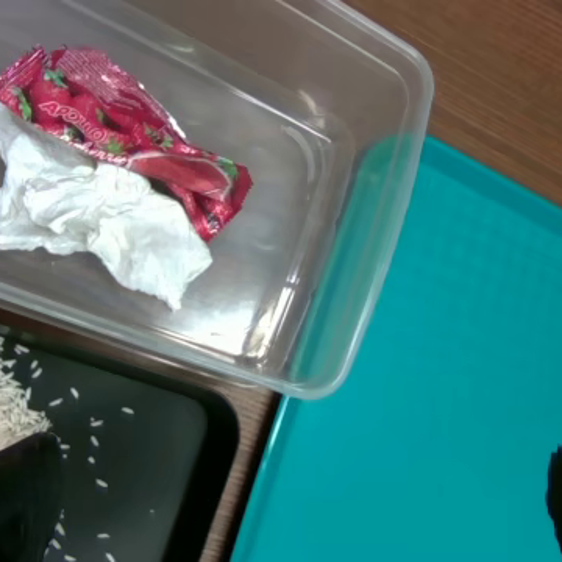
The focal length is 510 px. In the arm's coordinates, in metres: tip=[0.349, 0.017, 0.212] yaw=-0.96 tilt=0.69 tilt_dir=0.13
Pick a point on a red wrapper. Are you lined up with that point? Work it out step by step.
Red wrapper: at (63, 88)
Where the gripper would land if lowered vertically: (172, 389)
Error right in the picture: about -0.067 m
Error up in the picture: about 0.150 m
Picture right, in the arm's axes = (cos(yaw), sin(yaw)) = (cos(-0.96), sin(-0.96)) = (0.574, -0.819)
Picture up, in the arm's axes = (-sin(yaw), cos(yaw)) = (0.819, 0.574)
Move = error right * picture right + error up * picture up = -0.067 * (0.574, -0.819) + 0.150 * (0.819, 0.574) = (0.084, 0.141) m
Target = tip + move = (0.349, 0.017) + (0.084, 0.141) = (0.433, 0.158) m
Length of the move = sqrt(0.084^2 + 0.141^2) = 0.164 m
Lined up (within 0.02 m)? 0.164 >= 0.02, so no
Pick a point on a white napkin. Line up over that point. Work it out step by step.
White napkin: at (80, 205)
Where the gripper would land if lowered vertically: (172, 389)
Error right in the picture: about -0.055 m
Error up in the picture: about 0.094 m
Picture right, in the arm's axes = (cos(yaw), sin(yaw)) = (cos(-0.96), sin(-0.96)) = (0.574, -0.819)
Picture up, in the arm's axes = (-sin(yaw), cos(yaw)) = (0.819, 0.574)
Move = error right * picture right + error up * picture up = -0.055 * (0.574, -0.819) + 0.094 * (0.819, 0.574) = (0.045, 0.099) m
Target = tip + move = (0.349, 0.017) + (0.045, 0.099) = (0.394, 0.116) m
Length of the move = sqrt(0.045^2 + 0.099^2) = 0.109 m
Lined up before the move (within 0.02 m)? 0.109 >= 0.02, so no
